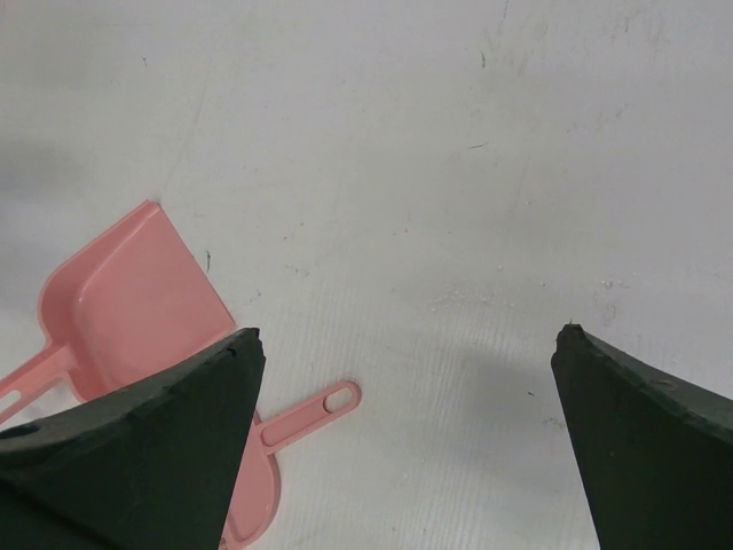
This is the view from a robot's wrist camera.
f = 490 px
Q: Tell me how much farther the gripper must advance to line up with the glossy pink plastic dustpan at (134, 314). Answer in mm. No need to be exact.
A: ~153 mm.
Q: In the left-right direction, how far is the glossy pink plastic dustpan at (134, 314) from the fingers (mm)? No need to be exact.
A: 229 mm left.
